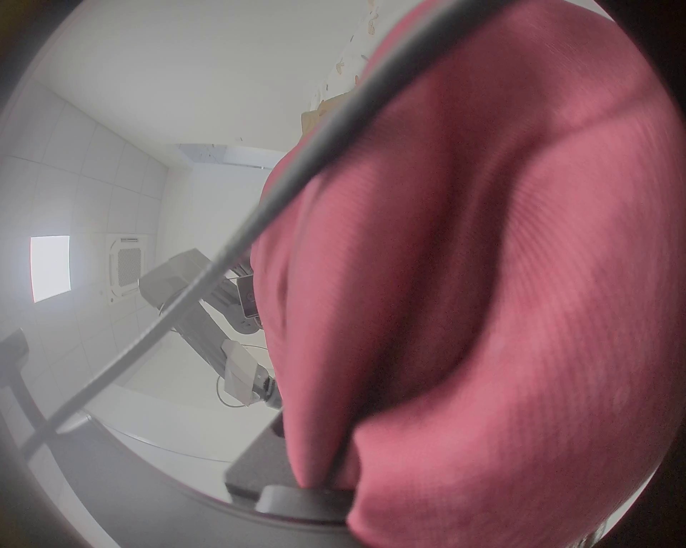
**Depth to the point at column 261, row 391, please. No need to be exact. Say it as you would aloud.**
Thirty-seven centimetres.

